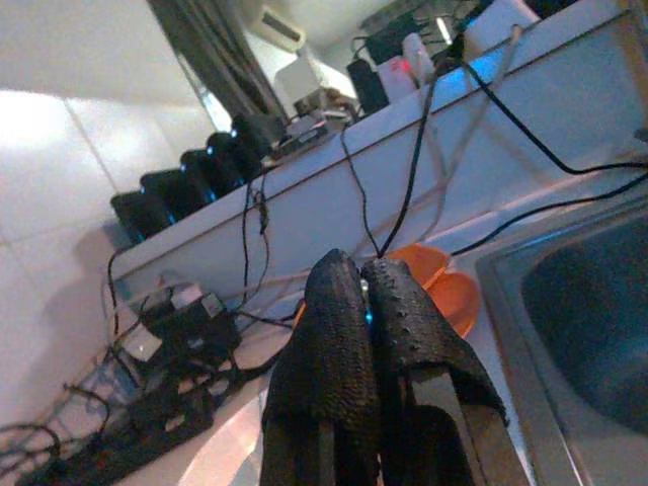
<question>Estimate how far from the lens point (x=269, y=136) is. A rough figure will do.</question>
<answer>69 centimetres</answer>
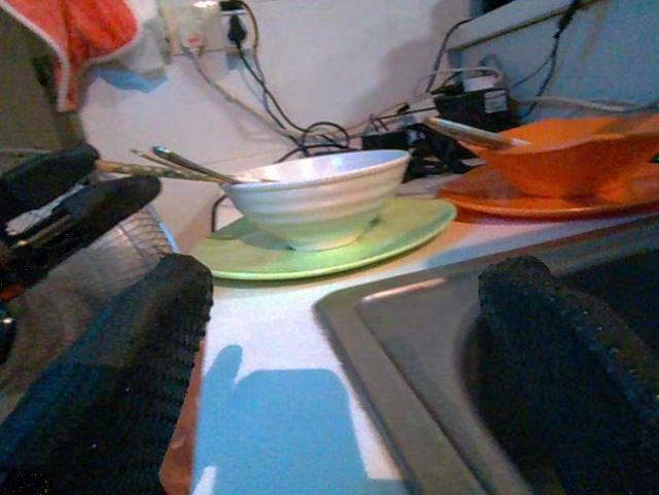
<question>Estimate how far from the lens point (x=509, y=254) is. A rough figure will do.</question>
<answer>28 centimetres</answer>
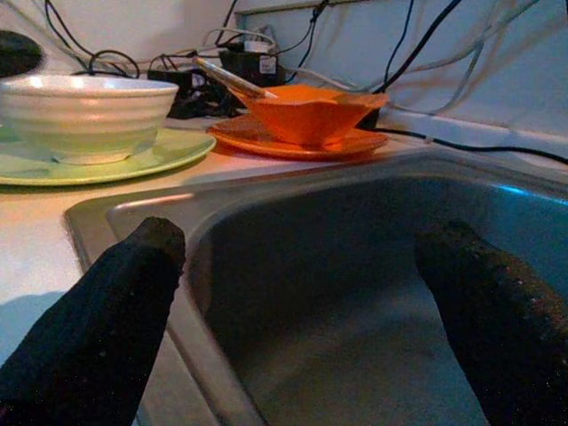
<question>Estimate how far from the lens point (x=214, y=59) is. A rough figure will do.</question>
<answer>74 centimetres</answer>
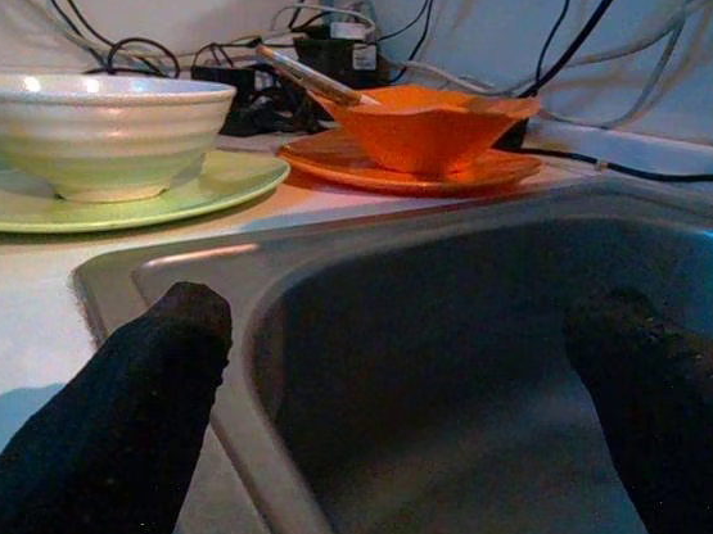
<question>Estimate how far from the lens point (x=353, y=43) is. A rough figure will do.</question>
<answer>73 centimetres</answer>
